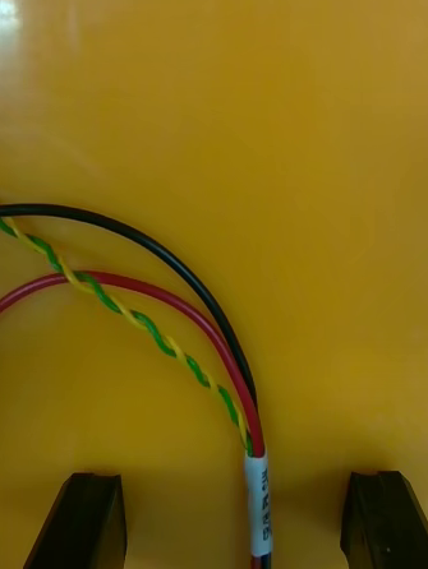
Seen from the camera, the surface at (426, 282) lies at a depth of 8.6 centimetres.
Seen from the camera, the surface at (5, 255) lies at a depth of 8.9 centimetres.
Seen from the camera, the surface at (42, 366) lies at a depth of 9.7 centimetres.
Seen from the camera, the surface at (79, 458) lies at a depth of 10.4 centimetres.
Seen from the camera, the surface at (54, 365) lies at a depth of 9.7 centimetres.
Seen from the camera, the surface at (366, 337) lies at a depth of 9.1 centimetres.
